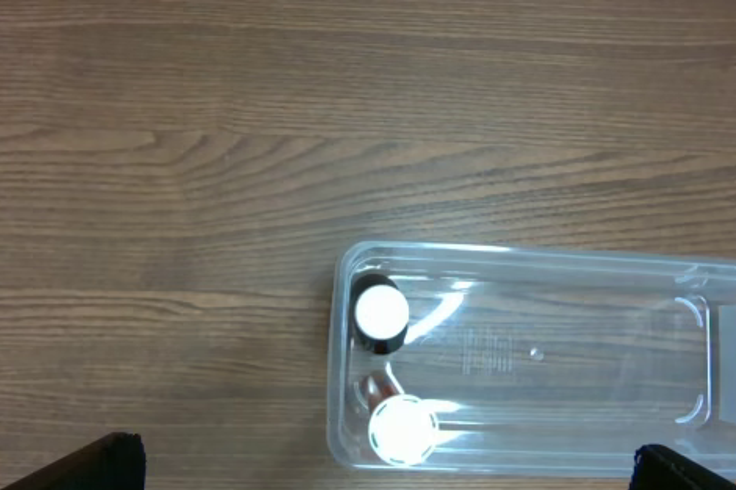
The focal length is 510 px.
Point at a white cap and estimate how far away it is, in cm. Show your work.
Position in the image: (403, 420)
Opposite edges: (403, 395), (403, 465)
Apparent size = 465 - 395 = 70 px
Physical size ≈ 3.3 cm
Depth = focal length * physical size / apparent size = 510 * 3.3 / 70 = 24.0 cm
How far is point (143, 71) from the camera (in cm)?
38.9
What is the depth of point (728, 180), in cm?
43.0
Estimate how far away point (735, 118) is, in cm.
43.6
